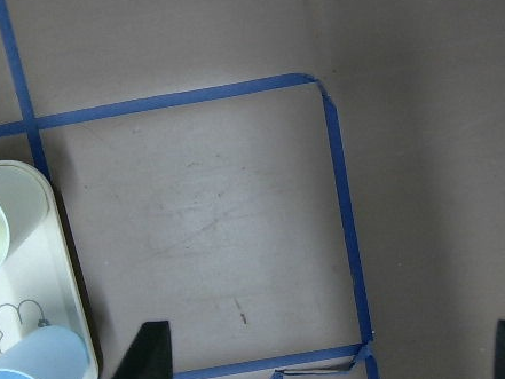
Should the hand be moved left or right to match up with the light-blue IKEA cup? left
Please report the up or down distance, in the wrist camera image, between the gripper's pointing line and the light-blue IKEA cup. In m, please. down by 0.135 m
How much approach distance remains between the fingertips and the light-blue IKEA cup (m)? 0.214 m
